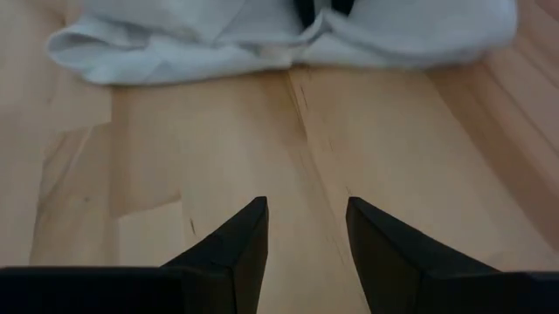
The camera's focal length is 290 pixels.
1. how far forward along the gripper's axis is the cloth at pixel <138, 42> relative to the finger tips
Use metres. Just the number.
0.165
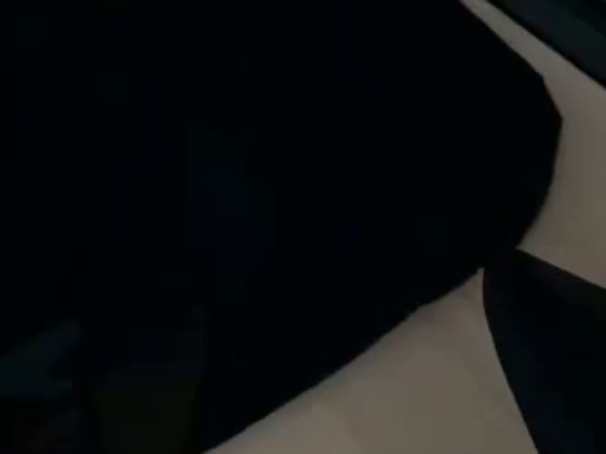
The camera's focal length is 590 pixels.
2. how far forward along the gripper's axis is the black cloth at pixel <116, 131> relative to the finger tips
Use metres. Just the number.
0.078
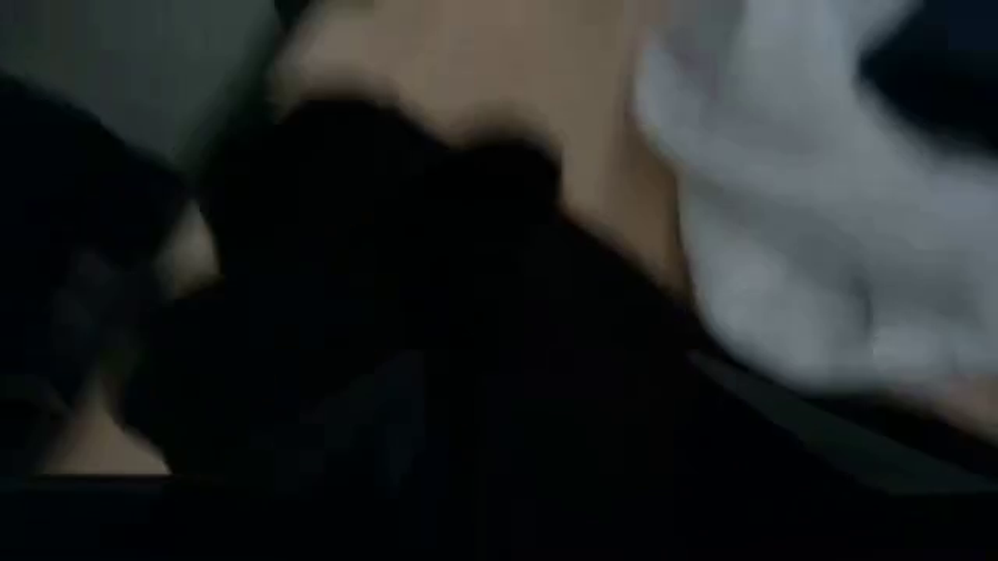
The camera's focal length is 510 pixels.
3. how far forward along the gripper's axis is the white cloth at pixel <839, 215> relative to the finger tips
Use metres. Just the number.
0.071
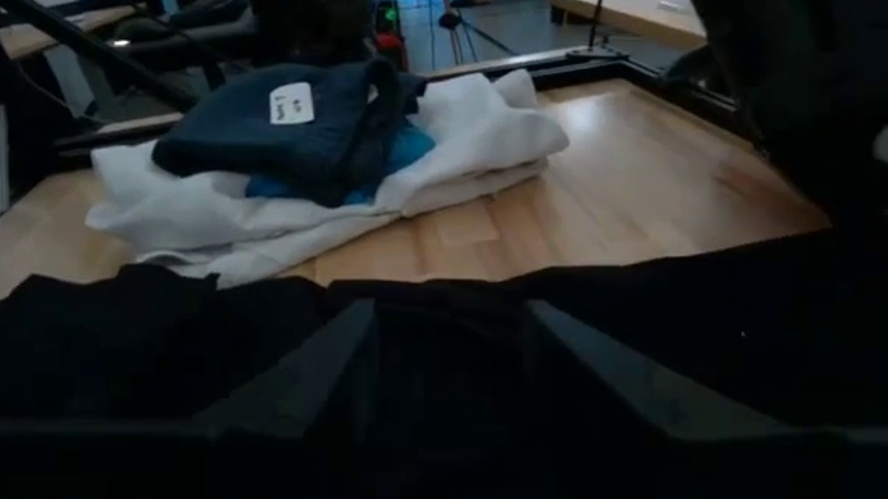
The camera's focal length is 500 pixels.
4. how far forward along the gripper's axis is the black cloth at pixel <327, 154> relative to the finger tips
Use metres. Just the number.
0.246
